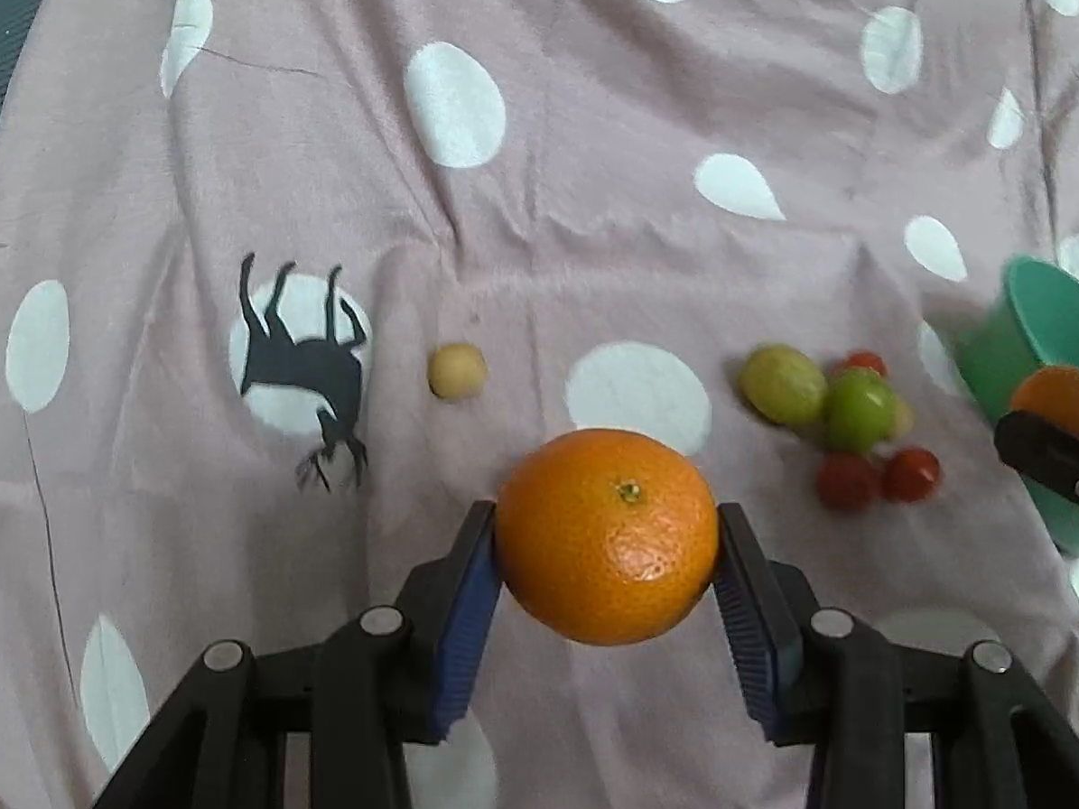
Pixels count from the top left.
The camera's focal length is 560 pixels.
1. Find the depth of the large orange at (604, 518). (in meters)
Around 0.095 m
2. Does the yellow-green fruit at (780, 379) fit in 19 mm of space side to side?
No
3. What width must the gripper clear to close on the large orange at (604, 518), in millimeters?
Around 42 mm
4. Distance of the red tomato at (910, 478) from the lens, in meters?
Around 0.233 m
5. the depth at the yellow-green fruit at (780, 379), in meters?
Around 0.248 m
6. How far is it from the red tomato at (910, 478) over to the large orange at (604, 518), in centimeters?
Around 20.0 cm
